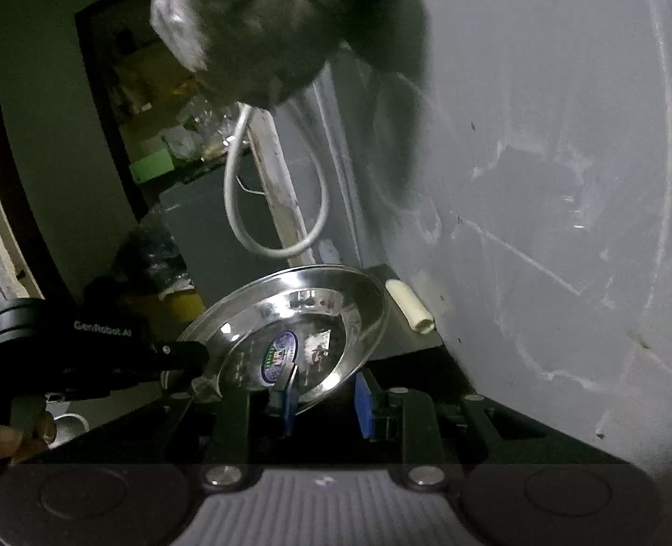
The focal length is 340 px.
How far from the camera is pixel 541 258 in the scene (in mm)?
131

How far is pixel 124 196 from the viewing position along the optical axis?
170.4cm

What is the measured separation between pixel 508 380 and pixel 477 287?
2.50 inches

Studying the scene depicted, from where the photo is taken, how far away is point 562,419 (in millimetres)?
133

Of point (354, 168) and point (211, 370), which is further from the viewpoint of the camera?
point (354, 168)

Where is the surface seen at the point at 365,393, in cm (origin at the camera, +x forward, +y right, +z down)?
(10.3, 0.9, 3.8)

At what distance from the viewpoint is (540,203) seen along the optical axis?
121mm

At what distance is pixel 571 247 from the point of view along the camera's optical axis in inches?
4.28

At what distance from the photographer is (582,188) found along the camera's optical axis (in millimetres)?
93

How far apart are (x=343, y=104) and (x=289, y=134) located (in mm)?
247

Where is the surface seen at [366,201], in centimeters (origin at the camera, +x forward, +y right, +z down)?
(47.2, 4.3, -10.0)

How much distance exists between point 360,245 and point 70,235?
4.760 feet

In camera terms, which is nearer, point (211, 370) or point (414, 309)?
point (211, 370)

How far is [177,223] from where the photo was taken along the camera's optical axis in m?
1.012

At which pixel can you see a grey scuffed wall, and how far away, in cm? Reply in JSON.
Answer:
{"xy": [554, 200], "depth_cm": 11.1}

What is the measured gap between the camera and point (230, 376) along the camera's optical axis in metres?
0.203

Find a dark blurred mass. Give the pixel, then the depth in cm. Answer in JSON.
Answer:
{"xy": [274, 28], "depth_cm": 20.5}

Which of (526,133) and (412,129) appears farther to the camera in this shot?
(412,129)

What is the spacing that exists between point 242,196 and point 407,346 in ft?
2.763

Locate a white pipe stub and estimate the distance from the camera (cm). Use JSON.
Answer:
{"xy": [410, 308], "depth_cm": 34.2}
